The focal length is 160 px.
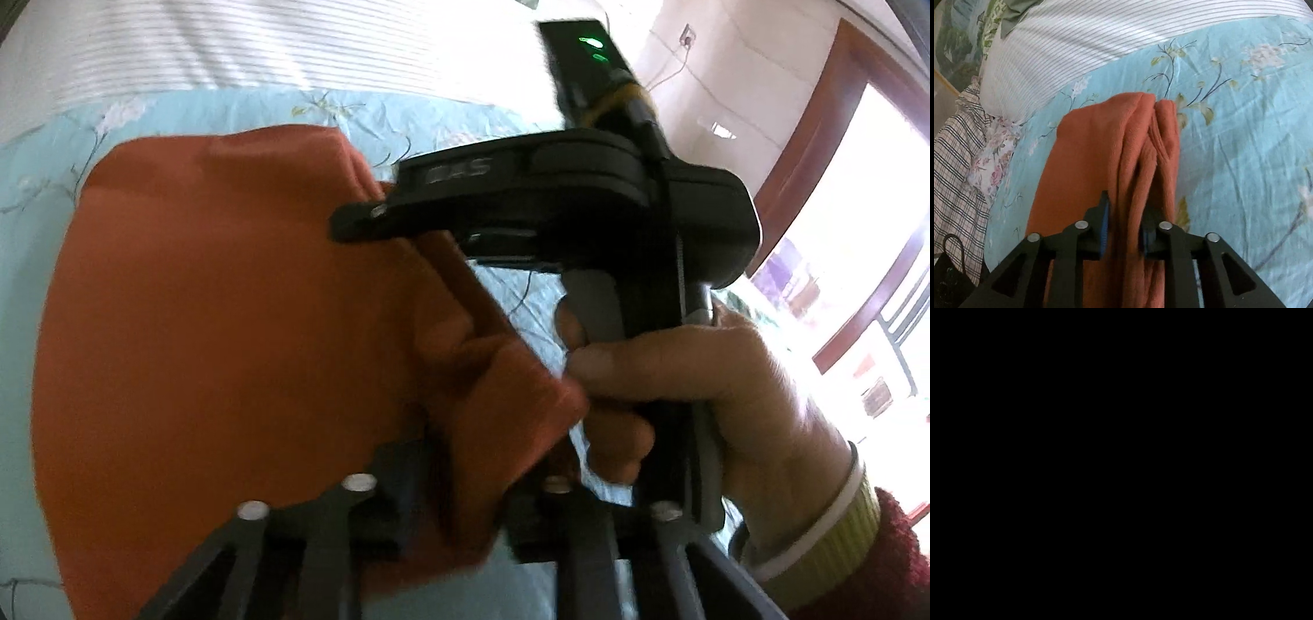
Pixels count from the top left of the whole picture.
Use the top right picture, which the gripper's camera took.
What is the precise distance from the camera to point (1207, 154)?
0.13 m

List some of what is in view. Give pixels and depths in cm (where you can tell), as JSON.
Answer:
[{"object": "light blue floral bedsheet", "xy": [1239, 139], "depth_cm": 11.3}, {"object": "white striped pillow", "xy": [1097, 31], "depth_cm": 27.9}, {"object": "plaid cloth", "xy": [949, 170]}, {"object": "floral cloth", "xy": [993, 160], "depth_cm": 58.2}]

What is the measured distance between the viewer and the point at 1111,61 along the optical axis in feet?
1.14

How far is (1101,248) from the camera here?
0.07 meters

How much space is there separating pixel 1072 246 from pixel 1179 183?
0.344 feet

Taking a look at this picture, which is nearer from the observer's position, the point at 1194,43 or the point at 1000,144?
the point at 1194,43

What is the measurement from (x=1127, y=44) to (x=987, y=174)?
0.80 m

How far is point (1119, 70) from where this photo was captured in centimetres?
30.8

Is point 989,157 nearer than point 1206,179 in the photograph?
No

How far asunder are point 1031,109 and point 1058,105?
22.4 centimetres

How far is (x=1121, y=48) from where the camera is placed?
31.1cm

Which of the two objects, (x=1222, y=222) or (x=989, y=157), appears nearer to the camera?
(x=1222, y=222)

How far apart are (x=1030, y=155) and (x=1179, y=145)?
17.95 inches

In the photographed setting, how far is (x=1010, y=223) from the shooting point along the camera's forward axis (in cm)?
35.9

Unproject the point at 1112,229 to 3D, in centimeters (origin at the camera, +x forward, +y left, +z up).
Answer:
(10.1, 0.8, -5.3)

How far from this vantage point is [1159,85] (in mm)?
212

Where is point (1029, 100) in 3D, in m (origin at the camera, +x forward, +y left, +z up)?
(0.508, 0.358, 0.205)

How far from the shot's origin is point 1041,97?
1.591 feet
